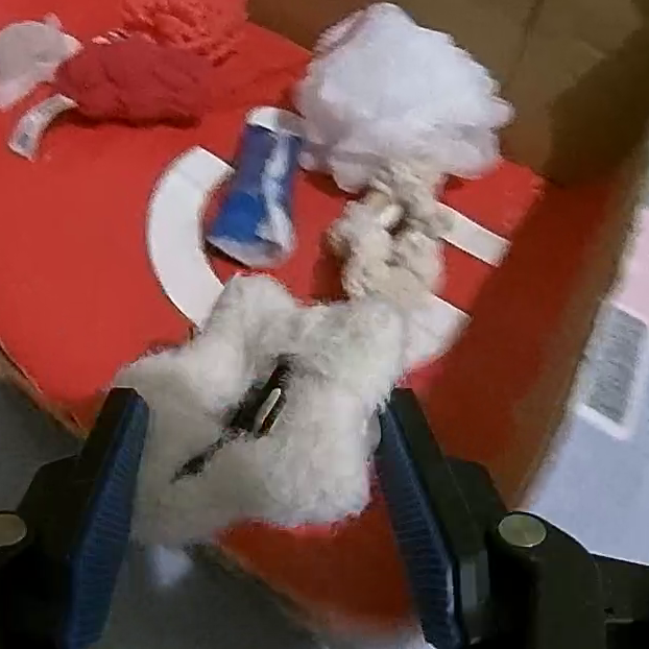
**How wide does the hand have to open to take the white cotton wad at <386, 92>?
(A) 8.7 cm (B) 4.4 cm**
A

